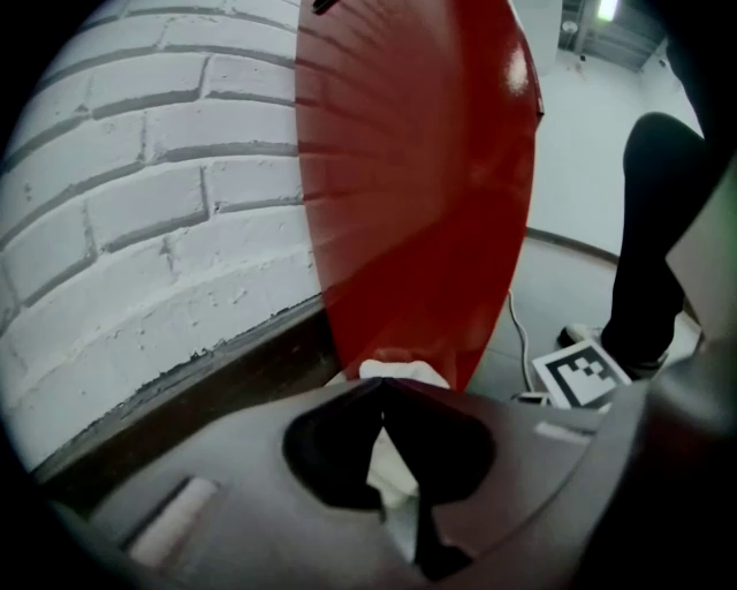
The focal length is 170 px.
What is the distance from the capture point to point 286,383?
0.209m

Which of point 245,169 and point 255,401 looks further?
point 255,401

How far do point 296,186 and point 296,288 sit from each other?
0.454 ft

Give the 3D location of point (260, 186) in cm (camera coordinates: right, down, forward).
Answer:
(-13.1, -12.5, 16.4)

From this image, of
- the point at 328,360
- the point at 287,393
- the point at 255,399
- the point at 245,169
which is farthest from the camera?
the point at 328,360

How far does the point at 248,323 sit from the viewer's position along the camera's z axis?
0.177m

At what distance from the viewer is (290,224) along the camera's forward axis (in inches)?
8.07

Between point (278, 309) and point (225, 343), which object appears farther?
point (278, 309)

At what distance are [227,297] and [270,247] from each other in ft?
0.252

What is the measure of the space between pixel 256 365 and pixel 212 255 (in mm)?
133

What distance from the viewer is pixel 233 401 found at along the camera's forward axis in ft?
0.501

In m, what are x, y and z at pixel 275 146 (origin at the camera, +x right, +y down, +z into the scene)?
(-0.117, -0.177, 0.157)

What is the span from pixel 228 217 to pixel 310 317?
0.156 metres

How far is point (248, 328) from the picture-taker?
17.8 centimetres

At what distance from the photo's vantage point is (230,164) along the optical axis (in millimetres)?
129

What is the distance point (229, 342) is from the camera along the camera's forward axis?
6.34 inches

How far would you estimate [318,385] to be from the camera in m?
0.260

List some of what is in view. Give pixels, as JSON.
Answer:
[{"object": "white-painted brick wall", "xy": [150, 206]}]
